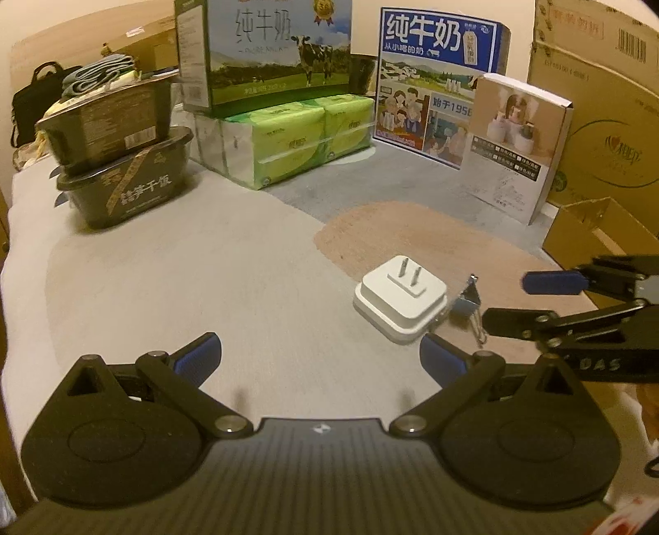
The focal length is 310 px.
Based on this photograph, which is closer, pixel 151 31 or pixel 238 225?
pixel 238 225

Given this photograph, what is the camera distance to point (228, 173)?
0.422m

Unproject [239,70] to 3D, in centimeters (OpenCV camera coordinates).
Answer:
(-11.0, -25.4, 34.3)

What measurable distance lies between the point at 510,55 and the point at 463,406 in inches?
23.47

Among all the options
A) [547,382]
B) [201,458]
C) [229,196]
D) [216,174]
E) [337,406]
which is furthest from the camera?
[216,174]

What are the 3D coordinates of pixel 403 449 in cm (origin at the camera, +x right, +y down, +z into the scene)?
(1.6, 3.8, 5.2)

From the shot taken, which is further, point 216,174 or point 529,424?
point 216,174

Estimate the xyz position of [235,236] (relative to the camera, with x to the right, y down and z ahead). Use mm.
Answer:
(-93, -27, 324)

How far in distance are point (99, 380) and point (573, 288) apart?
248mm

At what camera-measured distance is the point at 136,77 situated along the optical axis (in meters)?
0.739

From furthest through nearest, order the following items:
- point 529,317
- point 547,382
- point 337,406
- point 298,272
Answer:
point 298,272, point 337,406, point 529,317, point 547,382

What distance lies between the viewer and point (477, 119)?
0.356 m

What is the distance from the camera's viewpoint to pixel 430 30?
38.1cm

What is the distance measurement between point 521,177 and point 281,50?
0.382 meters

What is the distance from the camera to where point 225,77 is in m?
0.337

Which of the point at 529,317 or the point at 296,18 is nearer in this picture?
the point at 529,317

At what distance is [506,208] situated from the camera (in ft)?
1.251

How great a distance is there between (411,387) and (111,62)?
113.1cm

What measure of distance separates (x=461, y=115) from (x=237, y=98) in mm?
357

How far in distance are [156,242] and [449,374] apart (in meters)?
0.321

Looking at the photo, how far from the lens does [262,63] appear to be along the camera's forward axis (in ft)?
1.184

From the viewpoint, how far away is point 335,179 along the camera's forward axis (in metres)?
0.429

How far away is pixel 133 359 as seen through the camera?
20.1 cm
